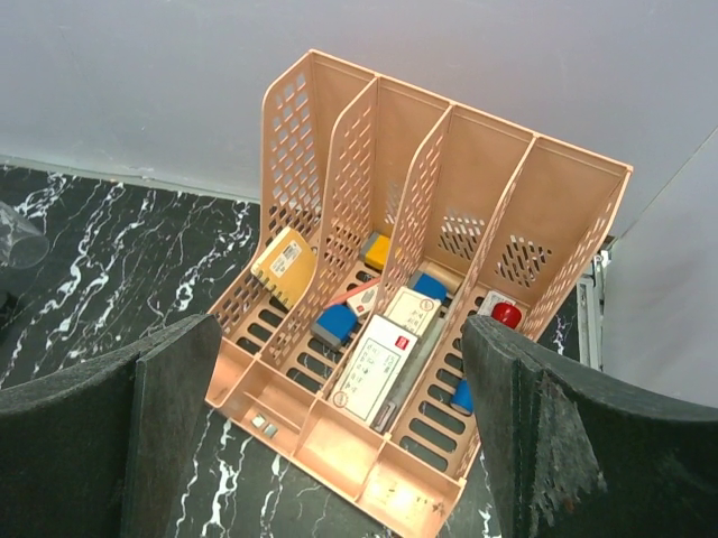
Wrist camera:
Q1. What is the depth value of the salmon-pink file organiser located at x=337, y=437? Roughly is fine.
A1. Roughly 491 mm

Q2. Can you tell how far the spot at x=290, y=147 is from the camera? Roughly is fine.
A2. Roughly 496 mm

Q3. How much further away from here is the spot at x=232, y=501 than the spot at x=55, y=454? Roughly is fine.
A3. Roughly 409 mm

